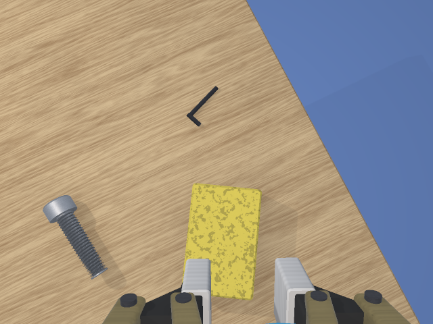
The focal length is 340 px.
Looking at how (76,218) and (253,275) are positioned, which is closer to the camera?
(253,275)

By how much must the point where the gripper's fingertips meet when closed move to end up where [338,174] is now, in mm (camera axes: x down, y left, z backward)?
(-31, -129, -269)

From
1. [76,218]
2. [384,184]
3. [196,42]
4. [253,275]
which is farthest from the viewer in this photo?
[384,184]

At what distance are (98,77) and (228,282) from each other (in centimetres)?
27.7

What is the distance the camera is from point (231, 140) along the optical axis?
0.399m

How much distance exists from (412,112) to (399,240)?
1.624 feet

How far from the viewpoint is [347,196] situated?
0.389 m

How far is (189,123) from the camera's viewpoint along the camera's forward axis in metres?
0.402

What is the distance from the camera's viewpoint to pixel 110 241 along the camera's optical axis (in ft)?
1.264

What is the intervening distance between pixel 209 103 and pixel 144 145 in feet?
0.296

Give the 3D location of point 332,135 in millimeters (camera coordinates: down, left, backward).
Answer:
(-100, -444, -1327)

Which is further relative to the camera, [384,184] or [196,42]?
[384,184]

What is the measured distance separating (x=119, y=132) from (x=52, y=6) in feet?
0.593

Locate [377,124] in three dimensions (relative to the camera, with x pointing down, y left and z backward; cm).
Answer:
(-14.2, -62.0, -133.0)

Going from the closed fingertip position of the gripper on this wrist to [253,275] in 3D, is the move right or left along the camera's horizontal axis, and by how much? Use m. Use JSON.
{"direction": "right", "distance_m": 0.028}

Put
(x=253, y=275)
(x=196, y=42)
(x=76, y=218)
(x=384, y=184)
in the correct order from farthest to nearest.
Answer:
(x=384, y=184), (x=196, y=42), (x=76, y=218), (x=253, y=275)

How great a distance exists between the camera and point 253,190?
0.352m

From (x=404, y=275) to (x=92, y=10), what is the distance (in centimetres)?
132.8

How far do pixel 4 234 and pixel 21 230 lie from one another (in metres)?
0.020

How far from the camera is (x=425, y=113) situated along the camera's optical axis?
1334 millimetres

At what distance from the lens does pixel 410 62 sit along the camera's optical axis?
53.59 inches

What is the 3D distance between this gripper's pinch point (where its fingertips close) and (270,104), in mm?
307

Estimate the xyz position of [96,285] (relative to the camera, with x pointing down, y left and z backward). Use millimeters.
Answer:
(136, 132, -379)

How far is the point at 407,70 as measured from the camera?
1357 mm

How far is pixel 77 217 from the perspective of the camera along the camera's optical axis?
38.9 centimetres
